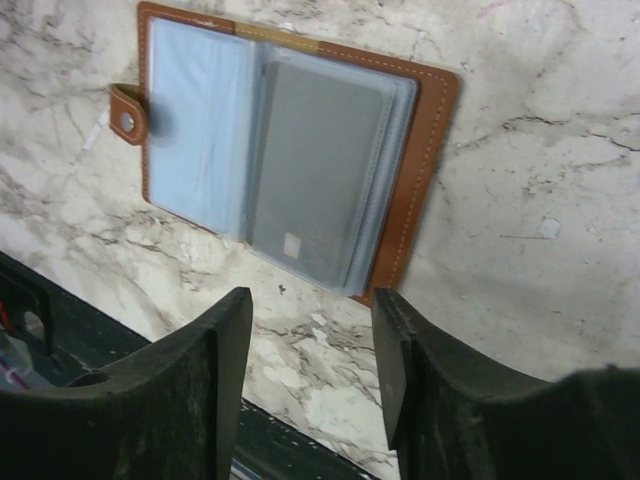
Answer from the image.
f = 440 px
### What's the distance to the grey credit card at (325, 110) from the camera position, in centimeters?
About 17.0 centimeters from the camera.

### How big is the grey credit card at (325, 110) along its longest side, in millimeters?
Roughly 86 millimeters.

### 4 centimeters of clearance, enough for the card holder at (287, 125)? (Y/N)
N

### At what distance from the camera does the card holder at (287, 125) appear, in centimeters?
Maybe 18.0 centimeters.

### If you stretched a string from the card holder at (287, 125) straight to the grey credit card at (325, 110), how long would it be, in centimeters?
Around 1.9 centimeters.

